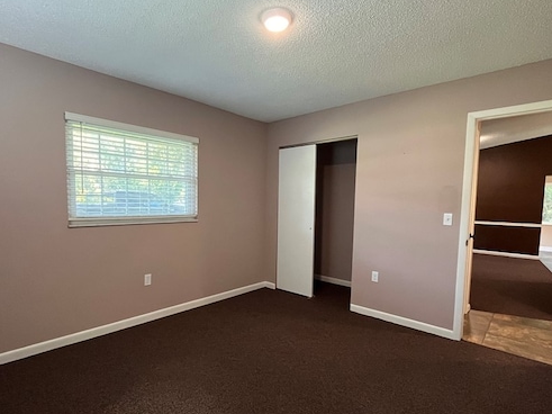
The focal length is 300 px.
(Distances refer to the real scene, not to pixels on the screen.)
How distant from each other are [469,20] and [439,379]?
2.43 meters

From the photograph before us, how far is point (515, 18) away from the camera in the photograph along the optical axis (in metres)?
1.89

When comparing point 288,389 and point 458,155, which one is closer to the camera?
point 288,389

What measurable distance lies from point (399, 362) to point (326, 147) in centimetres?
332

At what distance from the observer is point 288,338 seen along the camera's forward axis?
2.76 metres

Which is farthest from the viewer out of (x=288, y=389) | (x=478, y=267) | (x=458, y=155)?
(x=478, y=267)

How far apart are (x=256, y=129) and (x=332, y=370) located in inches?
125

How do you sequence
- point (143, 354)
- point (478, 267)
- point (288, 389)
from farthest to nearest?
point (478, 267) → point (143, 354) → point (288, 389)

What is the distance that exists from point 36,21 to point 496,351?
4.32 meters

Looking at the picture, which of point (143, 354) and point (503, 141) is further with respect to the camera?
point (503, 141)

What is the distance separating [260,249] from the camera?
435 cm

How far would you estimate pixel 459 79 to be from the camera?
2804mm

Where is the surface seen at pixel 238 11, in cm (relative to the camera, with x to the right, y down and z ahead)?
(-23, -116, 182)

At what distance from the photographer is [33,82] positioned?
2316mm

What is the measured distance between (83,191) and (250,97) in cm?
191

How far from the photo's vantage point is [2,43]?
2.18m

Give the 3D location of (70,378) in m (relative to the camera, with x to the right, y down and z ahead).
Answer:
(-1.48, 1.23, 2.02)

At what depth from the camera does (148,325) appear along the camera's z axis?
9.67ft

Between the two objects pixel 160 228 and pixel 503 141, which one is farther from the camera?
pixel 503 141

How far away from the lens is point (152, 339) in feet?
8.72

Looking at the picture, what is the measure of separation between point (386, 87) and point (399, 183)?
0.98 metres

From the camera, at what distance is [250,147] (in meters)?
4.14

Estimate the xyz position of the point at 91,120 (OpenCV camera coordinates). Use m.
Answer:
(-1.64, -0.76, 2.62)
